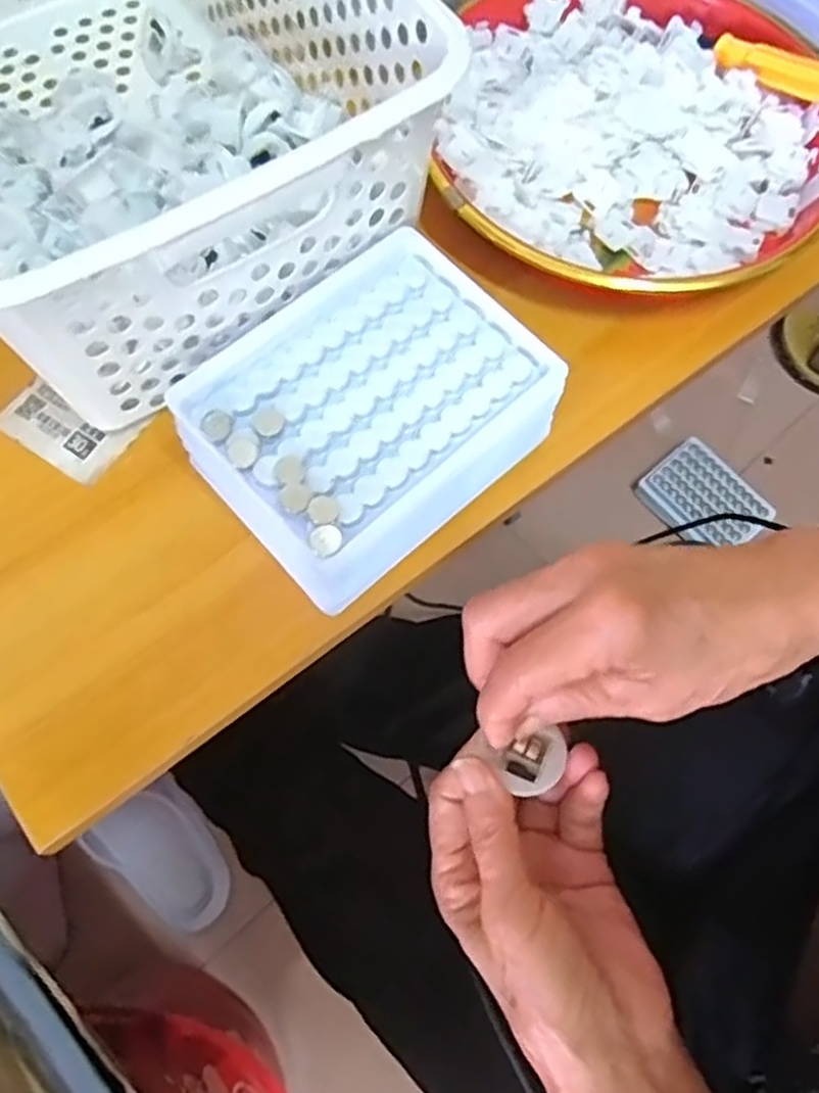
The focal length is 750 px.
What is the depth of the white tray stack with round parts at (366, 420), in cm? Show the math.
Edge pixels: (237, 516), (494, 301)
Physical size ~ 14.1 cm
Size in the image = sqrt((494 - 237)**2 + (516 - 301)**2) = 335 px
Distance from the camera = focal length * physical size / size in the image = 750 * 14.1 / 335 = 31.6 cm
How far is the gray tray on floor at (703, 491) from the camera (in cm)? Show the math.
Edge pixels: (663, 457), (752, 540)
Physical size ~ 13.9 cm
Size in the image = sqrt((752 - 663)**2 + (540 - 457)**2) = 122 px
Distance from the camera = focal length * physical size / size in the image = 750 * 13.9 / 122 = 85.5 cm
